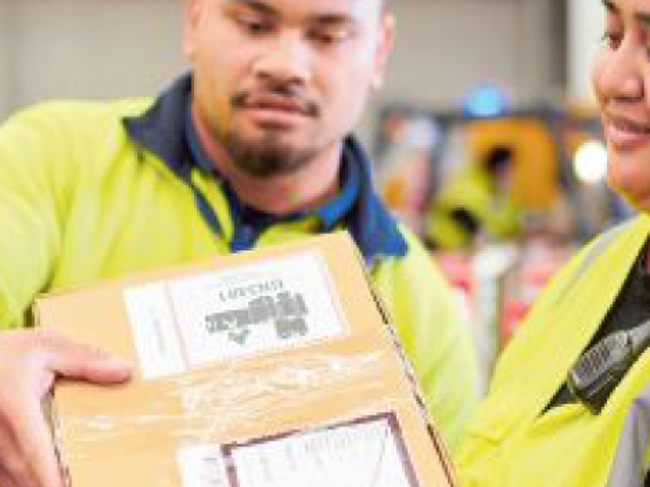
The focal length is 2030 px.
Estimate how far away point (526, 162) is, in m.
5.74
